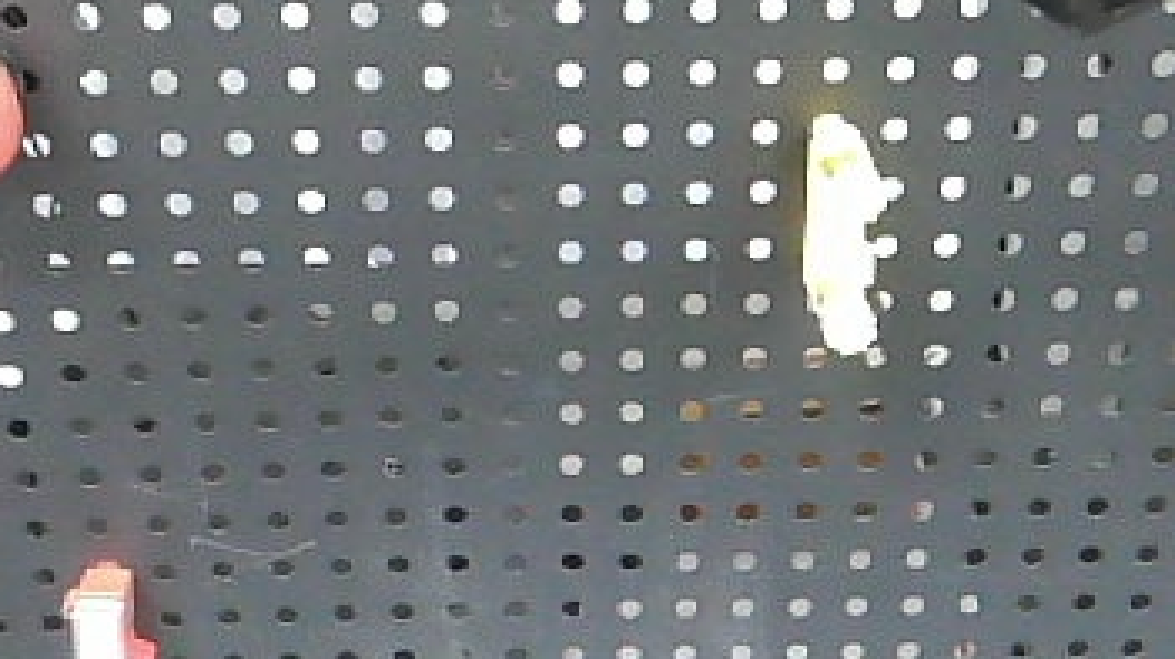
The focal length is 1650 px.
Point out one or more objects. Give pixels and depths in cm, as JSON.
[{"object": "black perforated pegboard panel", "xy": [289, 255], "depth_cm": 40.7}]
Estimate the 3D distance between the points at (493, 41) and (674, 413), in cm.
11.2
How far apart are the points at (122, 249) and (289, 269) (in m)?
0.041
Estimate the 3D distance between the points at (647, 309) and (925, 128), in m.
0.082
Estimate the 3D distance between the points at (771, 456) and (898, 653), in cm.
7.7
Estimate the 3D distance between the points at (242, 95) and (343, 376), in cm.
8.0
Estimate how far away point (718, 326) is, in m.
0.422
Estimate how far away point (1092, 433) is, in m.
0.438
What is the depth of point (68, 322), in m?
0.411
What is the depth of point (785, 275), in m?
0.415
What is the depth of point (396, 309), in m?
0.417
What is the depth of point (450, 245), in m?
0.410
